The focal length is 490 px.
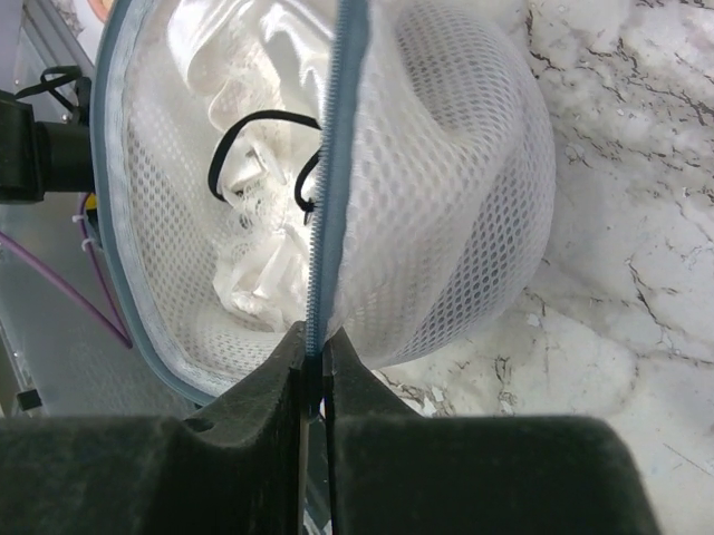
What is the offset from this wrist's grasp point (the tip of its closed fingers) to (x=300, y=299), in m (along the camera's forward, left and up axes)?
(0.053, 0.011, 0.006)

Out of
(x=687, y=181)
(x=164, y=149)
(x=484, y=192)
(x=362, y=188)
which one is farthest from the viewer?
(x=164, y=149)

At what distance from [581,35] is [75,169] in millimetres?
399

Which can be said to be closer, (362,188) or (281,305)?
(362,188)

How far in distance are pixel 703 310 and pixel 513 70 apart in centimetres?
11.2

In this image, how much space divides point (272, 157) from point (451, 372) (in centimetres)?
13.9

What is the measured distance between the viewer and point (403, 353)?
15.2cm

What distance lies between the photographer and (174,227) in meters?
0.206

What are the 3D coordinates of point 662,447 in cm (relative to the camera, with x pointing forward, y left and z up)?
(19.2, -12.0, -7.1)

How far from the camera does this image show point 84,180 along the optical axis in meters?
0.418

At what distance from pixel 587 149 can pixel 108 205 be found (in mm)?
197

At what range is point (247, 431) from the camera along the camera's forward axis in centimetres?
6.9

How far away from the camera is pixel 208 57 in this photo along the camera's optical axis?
18.9 cm

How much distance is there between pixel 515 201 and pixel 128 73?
0.503ft

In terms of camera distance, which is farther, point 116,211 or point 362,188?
point 116,211

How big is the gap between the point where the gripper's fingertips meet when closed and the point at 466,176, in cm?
6.3

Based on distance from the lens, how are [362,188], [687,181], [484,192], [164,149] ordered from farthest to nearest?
1. [164,149]
2. [687,181]
3. [484,192]
4. [362,188]

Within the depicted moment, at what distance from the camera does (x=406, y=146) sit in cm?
11.5

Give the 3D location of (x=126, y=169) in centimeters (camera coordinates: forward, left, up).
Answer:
(19.5, 9.5, 4.0)

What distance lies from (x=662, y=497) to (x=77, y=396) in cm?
64.9

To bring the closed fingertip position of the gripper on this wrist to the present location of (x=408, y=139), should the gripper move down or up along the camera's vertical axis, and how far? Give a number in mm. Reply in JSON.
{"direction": "up", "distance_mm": 50}

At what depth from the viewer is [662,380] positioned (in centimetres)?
19.0

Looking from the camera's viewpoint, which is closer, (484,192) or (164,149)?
(484,192)

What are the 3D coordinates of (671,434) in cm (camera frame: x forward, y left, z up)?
(19.0, -12.2, -6.5)

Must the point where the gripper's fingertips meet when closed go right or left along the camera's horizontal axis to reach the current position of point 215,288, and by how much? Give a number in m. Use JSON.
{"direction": "left", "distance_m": 0.049}

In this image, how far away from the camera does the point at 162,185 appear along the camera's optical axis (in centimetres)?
20.2

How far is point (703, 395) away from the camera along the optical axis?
18.2 centimetres
